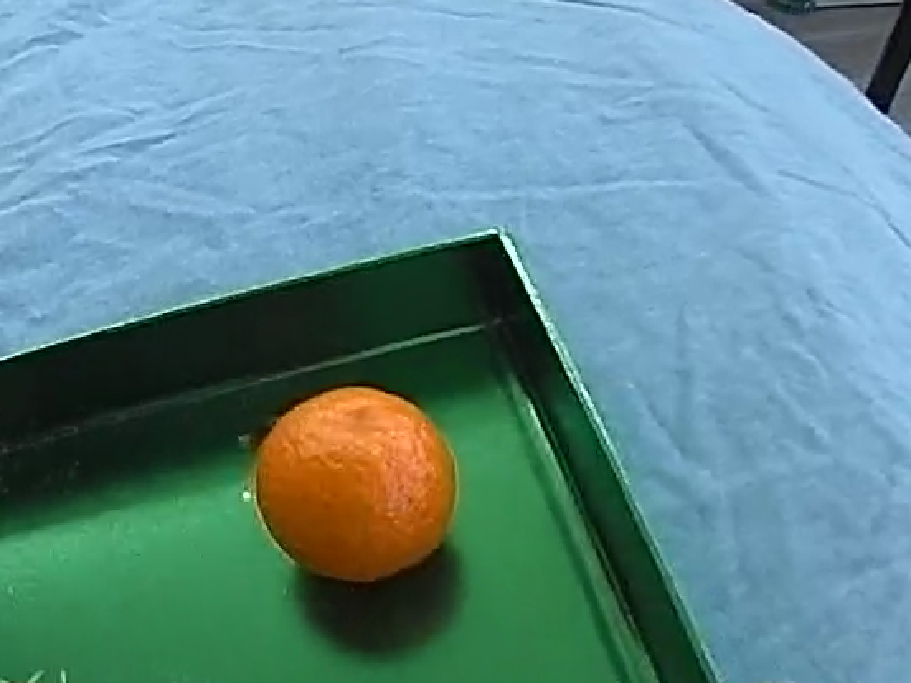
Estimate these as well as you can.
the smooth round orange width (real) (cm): 4
